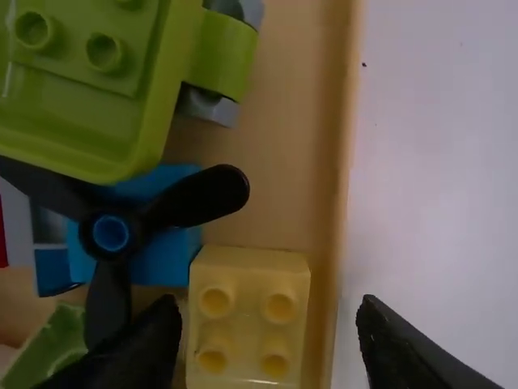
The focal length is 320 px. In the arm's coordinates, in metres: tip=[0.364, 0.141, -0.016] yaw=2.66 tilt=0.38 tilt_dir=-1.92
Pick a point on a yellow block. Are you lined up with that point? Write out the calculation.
Yellow block: pixel (248, 317)
Spot straight below the gripper: (267, 312)
Gap right in the picture ≈ -0.004 m
Gap up in the picture ≈ 0.004 m
Picture right, in the arm's axes = (cos(yaw), sin(yaw)) = (cos(2.66), sin(2.66)) = (-0.886, 0.463)
Picture up, in the arm's axes = (-sin(yaw), cos(yaw)) = (-0.463, -0.886)
Move = gap right * picture right + gap up * picture up = -0.004 * (-0.886, 0.463) + 0.004 * (-0.463, -0.886) = (0.002, -0.005) m
New position = tip + move = (0.364, 0.141) + (0.002, -0.005) = (0.366, 0.136) m
Distance to move = sqrt(0.002^2 + (-0.005)^2) = 0.005 m
Lined up (within 0.02 m)? 0.005 < 0.02, so yes
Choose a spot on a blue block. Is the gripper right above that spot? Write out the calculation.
Blue block: pixel (166, 258)
Spot straight below the gripper: (267, 312)
Gap right in the picture ≈ -0.026 m
Gap up in the picture ≈ 0.019 m
Picture right, in the arm's axes = (cos(yaw), sin(yaw)) = (cos(2.66), sin(2.66)) = (-0.886, 0.463)
Picture up, in the arm's axes = (-sin(yaw), cos(yaw)) = (-0.463, -0.886)
Move = gap right * picture right + gap up * picture up = -0.026 * (-0.886, 0.463) + 0.019 * (-0.463, -0.886) = (0.014, -0.029) m
New position = tip + move = (0.364, 0.141) + (0.014, -0.029) = (0.378, 0.112) m
Distance to move = sqrt(0.014^2 + (-0.029)^2) = 0.032 m
Lined up (within 0.02 m)? 0.032 >= 0.02, so no
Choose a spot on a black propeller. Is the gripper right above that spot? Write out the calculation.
Black propeller: pixel (195, 197)
Spot straight below the gripper: (267, 312)
Gap right in the picture ≈ -0.016 m
Gap up in the picture ≈ 0.035 m
Picture right, in the arm's axes = (cos(yaw), sin(yaw)) = (cos(2.66), sin(2.66)) = (-0.886, 0.463)
Picture up, in the arm's axes = (-sin(yaw), cos(yaw)) = (-0.463, -0.886)
Move = gap right * picture right + gap up * picture up = -0.016 * (-0.886, 0.463) + 0.035 * (-0.463, -0.886) = (-0.002, -0.038) m
New position = tip + move = (0.364, 0.141) + (-0.002, -0.038) = (0.362, 0.103) m
Distance to move = sqrt((-0.002)^2 + (-0.038)^2) = 0.038 m
Lined up (within 0.02 m)? 0.038 >= 0.02, so no
